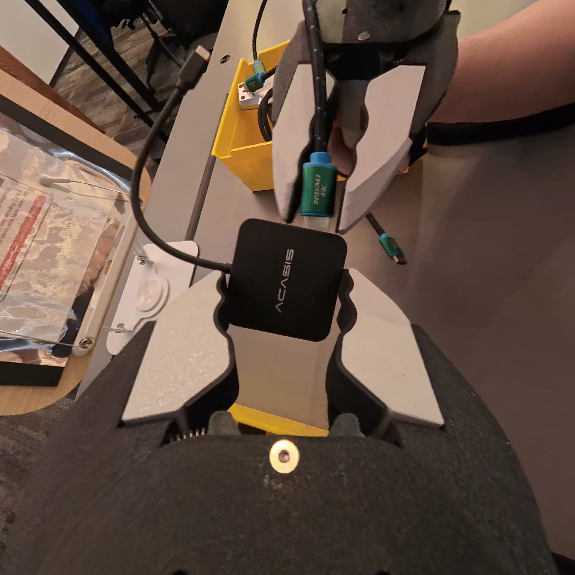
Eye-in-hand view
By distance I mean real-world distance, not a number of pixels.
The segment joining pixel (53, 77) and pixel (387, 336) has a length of 5911 mm.
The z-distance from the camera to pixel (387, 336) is 84 mm.
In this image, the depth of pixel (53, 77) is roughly 3612 mm.
